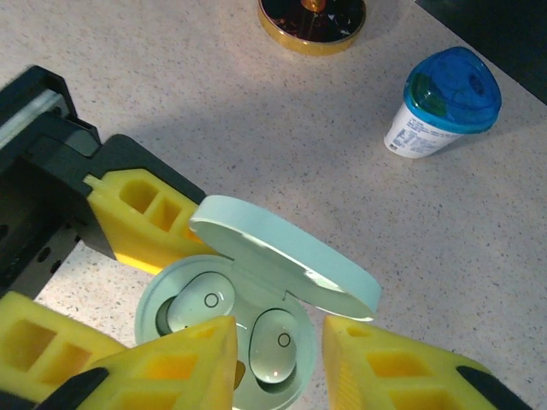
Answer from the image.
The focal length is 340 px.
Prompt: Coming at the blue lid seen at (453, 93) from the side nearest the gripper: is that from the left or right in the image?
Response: left

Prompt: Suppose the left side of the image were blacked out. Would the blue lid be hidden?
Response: no

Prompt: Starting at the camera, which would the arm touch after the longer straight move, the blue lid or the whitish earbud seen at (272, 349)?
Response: the blue lid

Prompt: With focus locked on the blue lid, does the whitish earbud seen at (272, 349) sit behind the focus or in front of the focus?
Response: in front of the focus

